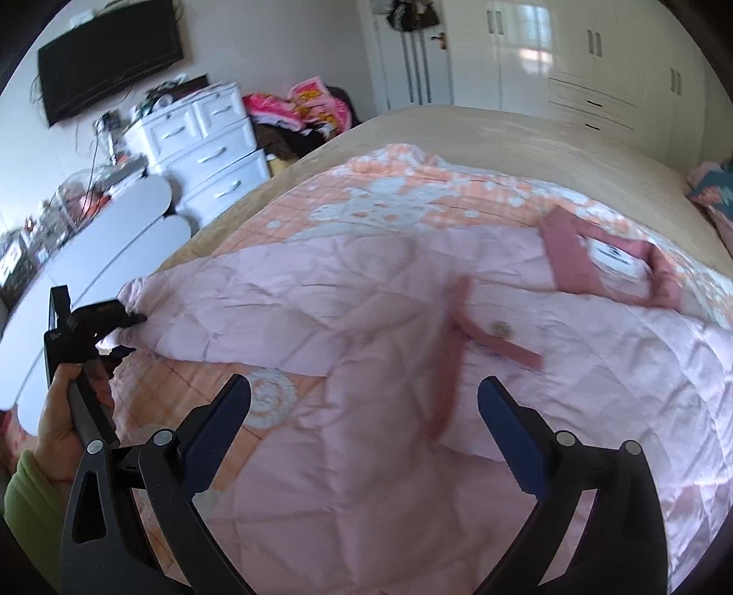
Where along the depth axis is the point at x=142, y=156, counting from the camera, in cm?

77.9cm.

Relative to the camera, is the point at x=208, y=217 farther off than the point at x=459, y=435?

Yes.

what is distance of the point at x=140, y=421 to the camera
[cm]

21.8cm.

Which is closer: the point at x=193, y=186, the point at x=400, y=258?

The point at x=400, y=258.

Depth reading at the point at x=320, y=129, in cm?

148.9cm.

